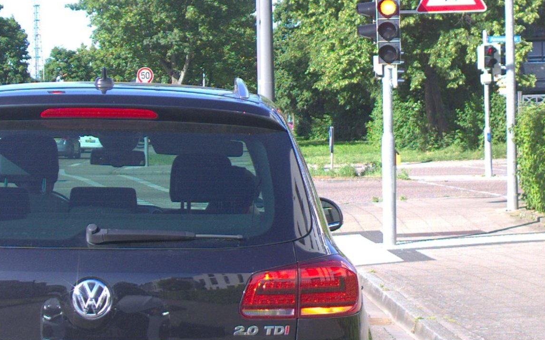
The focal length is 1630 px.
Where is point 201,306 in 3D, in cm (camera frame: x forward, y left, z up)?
(478, 21, -40)

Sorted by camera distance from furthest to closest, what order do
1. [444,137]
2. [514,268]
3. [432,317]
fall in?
[444,137] → [514,268] → [432,317]

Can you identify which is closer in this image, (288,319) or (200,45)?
(288,319)

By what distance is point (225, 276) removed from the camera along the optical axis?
4.78 m

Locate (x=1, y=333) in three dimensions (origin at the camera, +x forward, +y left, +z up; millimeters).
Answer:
(4732, 791, -474)

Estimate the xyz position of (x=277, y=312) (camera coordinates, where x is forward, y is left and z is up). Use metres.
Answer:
(4.74, -0.01, -0.41)

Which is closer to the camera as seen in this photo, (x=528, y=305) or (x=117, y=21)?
(x=528, y=305)

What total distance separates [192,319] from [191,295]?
0.07m

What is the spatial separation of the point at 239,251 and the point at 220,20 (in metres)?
62.5

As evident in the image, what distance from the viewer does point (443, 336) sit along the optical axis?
11250mm

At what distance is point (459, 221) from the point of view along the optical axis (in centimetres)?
2275

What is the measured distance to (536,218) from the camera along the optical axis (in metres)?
22.7

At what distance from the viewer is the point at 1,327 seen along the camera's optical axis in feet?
15.3

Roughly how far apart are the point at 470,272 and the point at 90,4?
182 feet

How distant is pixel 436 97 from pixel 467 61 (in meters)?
3.84

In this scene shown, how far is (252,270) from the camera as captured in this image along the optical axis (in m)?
4.74

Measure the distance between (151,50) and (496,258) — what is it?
5561 cm

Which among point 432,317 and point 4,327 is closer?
point 4,327

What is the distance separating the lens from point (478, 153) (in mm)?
49461

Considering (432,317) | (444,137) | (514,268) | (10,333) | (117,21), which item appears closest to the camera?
(10,333)

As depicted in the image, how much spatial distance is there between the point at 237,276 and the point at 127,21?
6326 cm

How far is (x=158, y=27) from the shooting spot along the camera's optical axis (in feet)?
222

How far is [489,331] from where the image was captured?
1141cm
